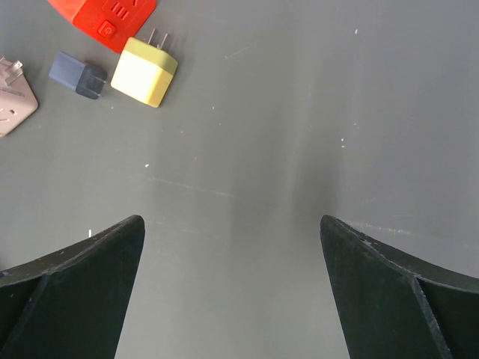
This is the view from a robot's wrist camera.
Q1. To make the centring error on the red plug worse, should the camera be rotated left or right?
A1. right

Q2. From which side should air be blown at the yellow adapter to move it toward the photo's middle, left or right?
A2. left

